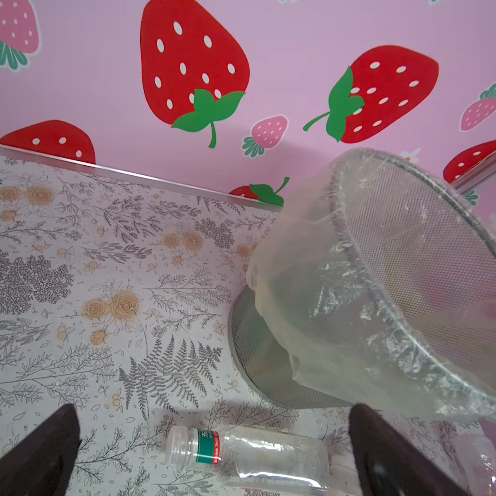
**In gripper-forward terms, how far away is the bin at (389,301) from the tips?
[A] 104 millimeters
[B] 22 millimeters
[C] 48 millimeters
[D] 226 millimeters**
A

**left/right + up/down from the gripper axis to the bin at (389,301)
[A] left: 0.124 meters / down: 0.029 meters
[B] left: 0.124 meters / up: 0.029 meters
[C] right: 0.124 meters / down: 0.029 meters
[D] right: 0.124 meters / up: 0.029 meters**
C

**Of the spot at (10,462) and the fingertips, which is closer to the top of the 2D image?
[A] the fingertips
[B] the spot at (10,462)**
A

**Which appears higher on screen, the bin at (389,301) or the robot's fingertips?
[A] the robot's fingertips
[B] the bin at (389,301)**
B

